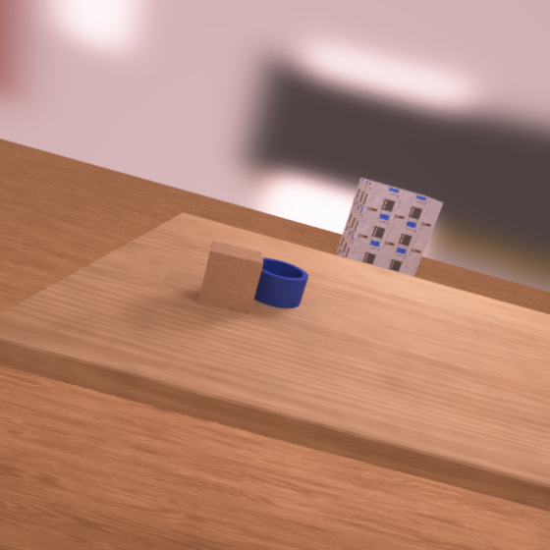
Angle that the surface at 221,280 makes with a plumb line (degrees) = 0 degrees
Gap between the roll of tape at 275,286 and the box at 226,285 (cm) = 0.9 cm
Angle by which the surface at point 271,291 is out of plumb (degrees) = 0 degrees
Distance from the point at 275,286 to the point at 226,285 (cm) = 8.7 cm
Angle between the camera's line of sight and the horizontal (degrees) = 18 degrees
